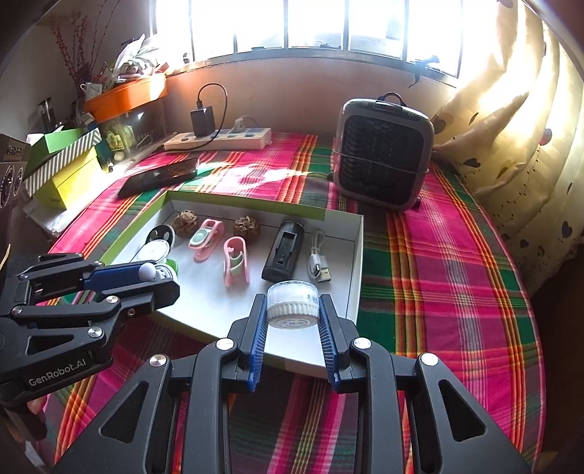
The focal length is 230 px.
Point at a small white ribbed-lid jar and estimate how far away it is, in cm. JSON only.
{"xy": [293, 305], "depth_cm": 10.2}
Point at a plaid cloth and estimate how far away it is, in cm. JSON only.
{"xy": [456, 274], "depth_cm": 19.9}
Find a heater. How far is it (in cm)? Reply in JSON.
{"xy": [383, 157], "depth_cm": 22.5}
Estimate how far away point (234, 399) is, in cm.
12.7
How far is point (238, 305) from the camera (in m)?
0.181
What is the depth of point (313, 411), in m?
0.122
